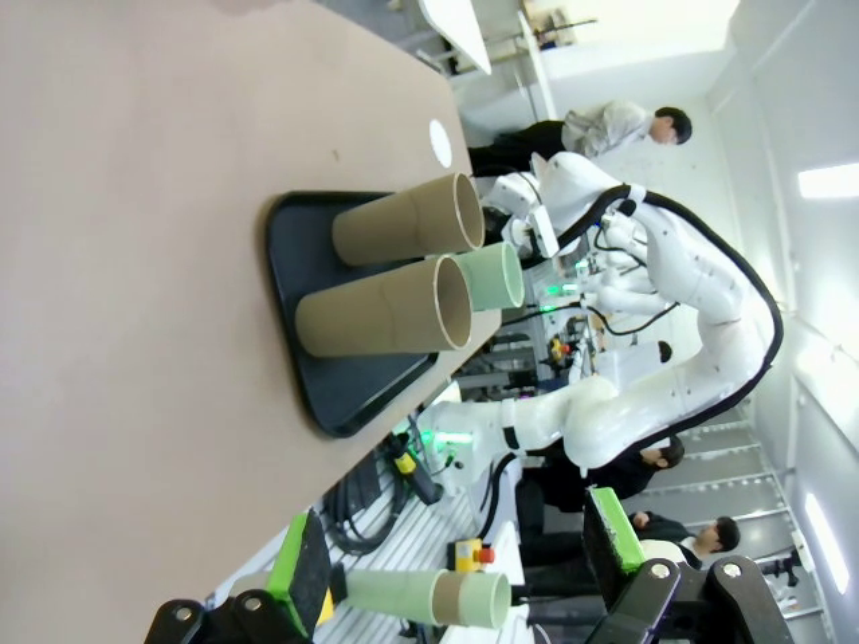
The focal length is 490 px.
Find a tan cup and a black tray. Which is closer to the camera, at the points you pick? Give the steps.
Tan cup: pixel (434, 218), depth ≈ 48.2 cm
Black tray: pixel (344, 389), depth ≈ 53.3 cm
Compare the depths: 48.2 < 53.3
Closer to the camera: tan cup
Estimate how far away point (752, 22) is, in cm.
271.7
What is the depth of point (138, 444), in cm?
29.5
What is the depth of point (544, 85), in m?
3.279
